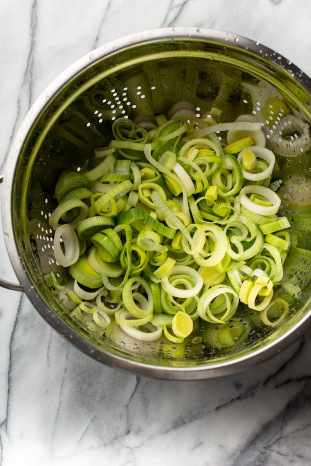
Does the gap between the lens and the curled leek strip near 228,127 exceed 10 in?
Yep.
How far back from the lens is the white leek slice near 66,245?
19.9 in.
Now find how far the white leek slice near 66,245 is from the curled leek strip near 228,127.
6.3 in.
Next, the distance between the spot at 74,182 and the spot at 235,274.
5.8 in.
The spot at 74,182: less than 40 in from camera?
Yep.
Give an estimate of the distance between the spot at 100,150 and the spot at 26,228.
3.8 in.
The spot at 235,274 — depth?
20.0 in.
